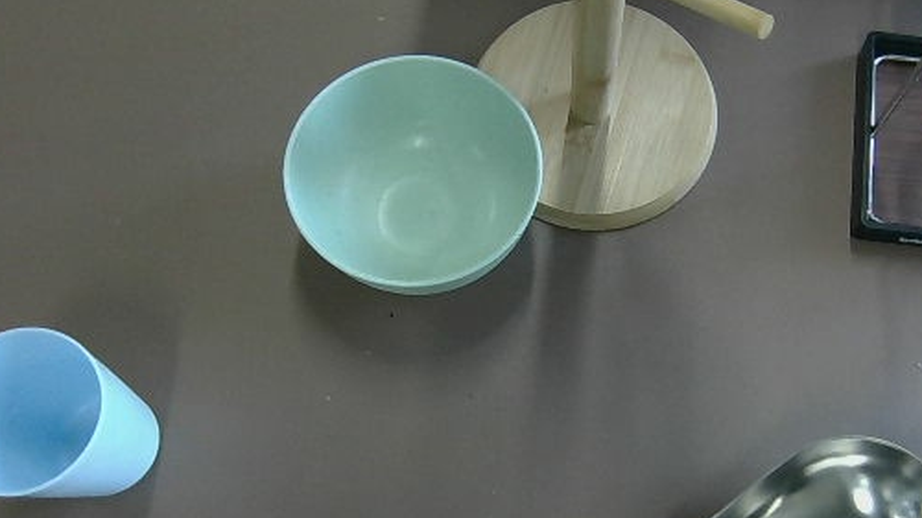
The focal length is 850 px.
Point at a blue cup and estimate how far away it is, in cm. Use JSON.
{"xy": [63, 432], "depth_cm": 45.9}
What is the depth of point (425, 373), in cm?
47.8
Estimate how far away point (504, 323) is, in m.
0.49
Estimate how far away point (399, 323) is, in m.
0.48
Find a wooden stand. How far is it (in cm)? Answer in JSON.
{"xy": [622, 177], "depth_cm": 50.0}
